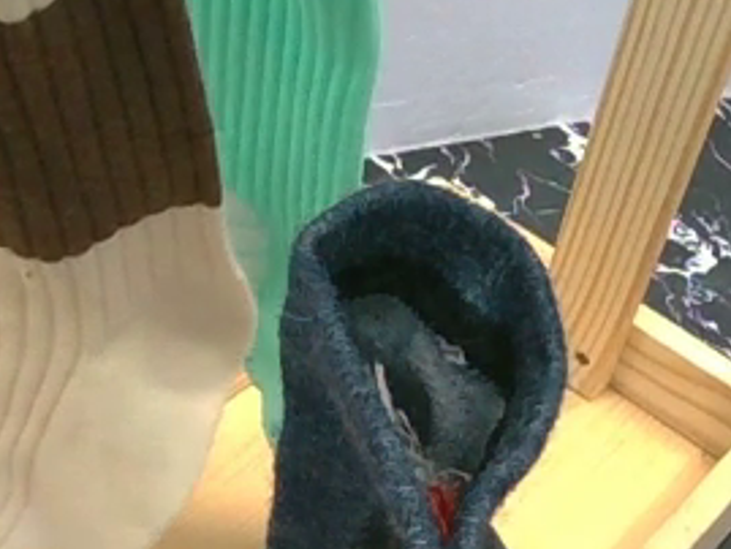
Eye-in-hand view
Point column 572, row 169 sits 76.4 cm from the camera.
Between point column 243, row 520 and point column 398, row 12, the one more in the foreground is point column 243, row 520.
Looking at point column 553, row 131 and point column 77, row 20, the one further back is point column 553, row 131.
